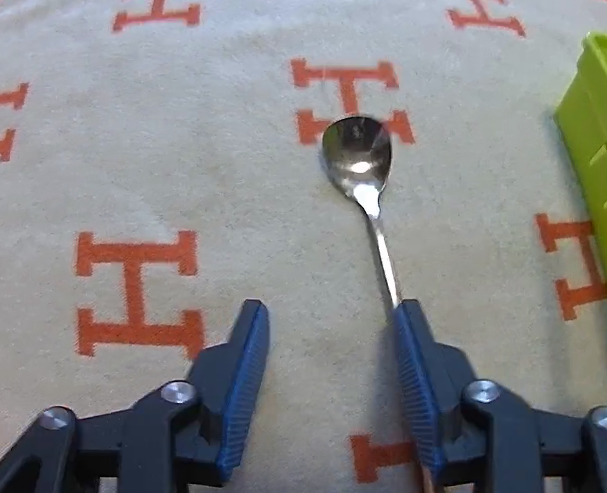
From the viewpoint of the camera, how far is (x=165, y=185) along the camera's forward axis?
0.151 metres

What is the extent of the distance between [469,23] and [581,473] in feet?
0.682

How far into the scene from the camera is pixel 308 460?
122 millimetres

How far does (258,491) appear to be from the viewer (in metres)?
0.118

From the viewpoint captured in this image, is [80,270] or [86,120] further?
[86,120]

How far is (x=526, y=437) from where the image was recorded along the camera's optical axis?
0.215 ft

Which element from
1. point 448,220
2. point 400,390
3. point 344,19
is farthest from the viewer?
point 344,19

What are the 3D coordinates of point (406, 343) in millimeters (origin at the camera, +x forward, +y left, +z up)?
(107, -26, -26)

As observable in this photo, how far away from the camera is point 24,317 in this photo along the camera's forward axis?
0.430 ft

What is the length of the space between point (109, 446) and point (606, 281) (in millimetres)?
180

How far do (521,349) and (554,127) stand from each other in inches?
4.18

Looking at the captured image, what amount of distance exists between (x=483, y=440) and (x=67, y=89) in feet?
0.660

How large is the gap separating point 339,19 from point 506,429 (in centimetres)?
18.5

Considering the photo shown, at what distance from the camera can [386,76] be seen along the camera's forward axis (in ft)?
0.565

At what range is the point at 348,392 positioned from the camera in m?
0.130

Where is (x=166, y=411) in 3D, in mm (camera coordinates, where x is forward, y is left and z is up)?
(77, 27, -33)

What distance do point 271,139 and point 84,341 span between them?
0.333ft

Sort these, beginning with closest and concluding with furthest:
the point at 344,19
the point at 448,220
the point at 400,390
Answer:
the point at 400,390 < the point at 448,220 < the point at 344,19

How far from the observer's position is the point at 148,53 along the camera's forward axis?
17.2 cm

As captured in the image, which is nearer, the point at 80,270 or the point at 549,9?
the point at 80,270

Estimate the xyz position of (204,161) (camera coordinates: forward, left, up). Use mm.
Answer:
(155, 37, 31)

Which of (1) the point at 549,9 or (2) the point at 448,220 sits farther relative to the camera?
(1) the point at 549,9

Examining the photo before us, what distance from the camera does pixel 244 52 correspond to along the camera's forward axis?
0.568 feet
